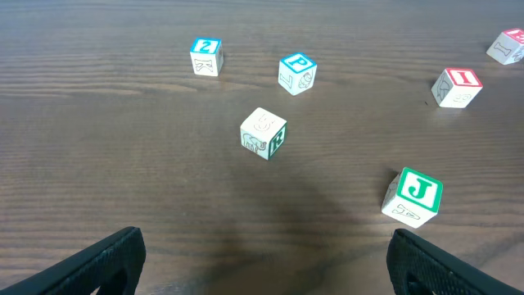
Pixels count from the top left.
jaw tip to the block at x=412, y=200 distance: 14.5 cm
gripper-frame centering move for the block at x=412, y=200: 10.8 cm to the right; 4.6 cm down
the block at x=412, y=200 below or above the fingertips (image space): above
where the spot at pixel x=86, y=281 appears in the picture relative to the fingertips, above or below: below
